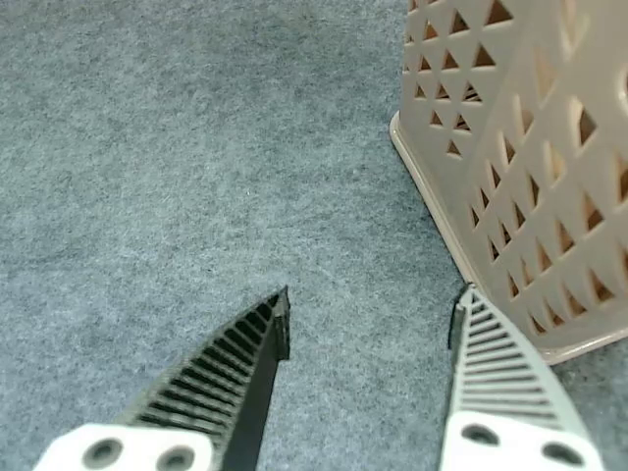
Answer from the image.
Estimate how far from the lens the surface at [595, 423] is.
16.9 cm.
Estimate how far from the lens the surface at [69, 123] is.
26.3 cm.
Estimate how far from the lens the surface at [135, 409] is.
8.4 cm.
